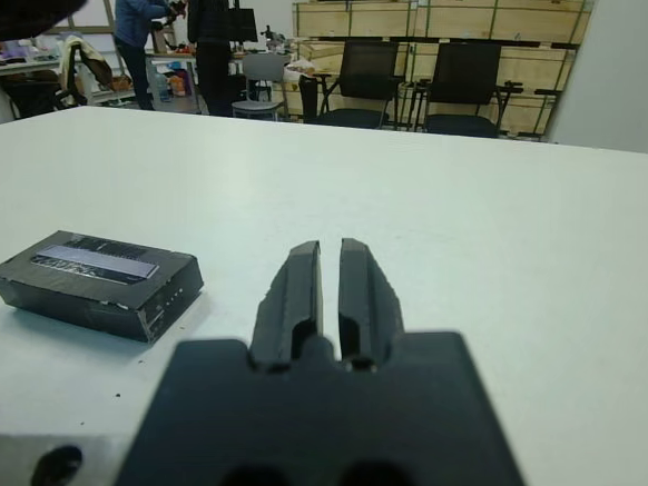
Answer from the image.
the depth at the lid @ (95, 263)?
It's roughly 8.3 in from the lens.
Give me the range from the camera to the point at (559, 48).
Around 81.5 in.
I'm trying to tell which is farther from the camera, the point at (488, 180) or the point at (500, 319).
The more distant is the point at (488, 180).
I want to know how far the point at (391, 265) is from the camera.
10.7 in from the camera.
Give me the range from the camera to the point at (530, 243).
Roughly 12.0 in from the viewpoint.
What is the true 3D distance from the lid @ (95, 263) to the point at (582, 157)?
Somewhere around 25.7 in.
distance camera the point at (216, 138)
That's 23.7 in.
